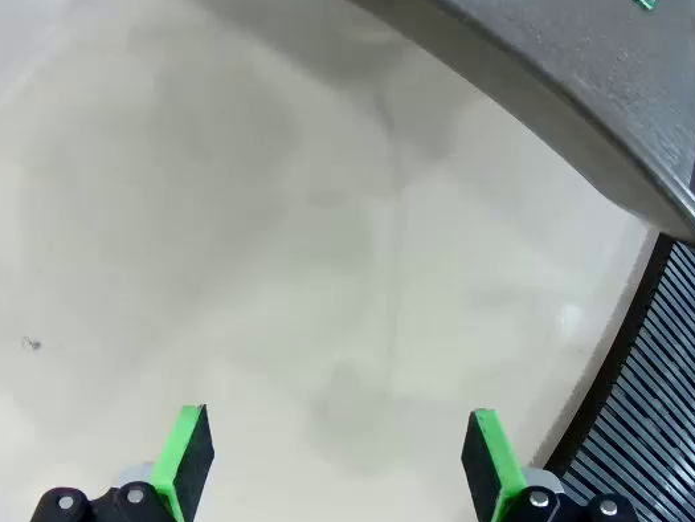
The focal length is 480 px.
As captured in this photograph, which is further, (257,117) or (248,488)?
(257,117)

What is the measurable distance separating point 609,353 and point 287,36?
0.312 meters

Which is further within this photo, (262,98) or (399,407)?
(262,98)

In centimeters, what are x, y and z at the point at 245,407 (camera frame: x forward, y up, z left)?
(24.9, -8.0, 5.6)

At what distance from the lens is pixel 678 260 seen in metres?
0.302

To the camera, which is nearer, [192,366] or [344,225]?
[192,366]

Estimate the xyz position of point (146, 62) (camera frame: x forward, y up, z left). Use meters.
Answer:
(0.279, 0.134, 0.132)

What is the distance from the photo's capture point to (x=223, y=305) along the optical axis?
0.846 feet

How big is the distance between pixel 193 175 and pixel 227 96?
0.058 metres

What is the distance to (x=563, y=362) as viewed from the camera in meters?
0.288

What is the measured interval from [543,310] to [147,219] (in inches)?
9.99

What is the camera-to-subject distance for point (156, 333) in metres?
0.248

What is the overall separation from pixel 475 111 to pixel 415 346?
0.168 meters

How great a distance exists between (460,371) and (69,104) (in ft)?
0.994

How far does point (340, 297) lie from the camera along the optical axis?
0.271 meters

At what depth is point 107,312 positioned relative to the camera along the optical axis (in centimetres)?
24.5

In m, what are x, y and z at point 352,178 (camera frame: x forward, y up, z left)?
(0.287, 0.051, -0.003)

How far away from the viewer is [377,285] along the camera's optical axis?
276 millimetres

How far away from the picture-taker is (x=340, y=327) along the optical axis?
26.7 centimetres

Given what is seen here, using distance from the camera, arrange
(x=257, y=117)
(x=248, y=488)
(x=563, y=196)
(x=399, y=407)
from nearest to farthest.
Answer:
(x=248, y=488) < (x=399, y=407) < (x=257, y=117) < (x=563, y=196)

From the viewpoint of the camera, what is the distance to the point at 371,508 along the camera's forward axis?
0.817ft

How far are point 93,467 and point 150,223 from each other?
0.146 m

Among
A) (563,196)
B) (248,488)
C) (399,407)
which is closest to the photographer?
(248,488)
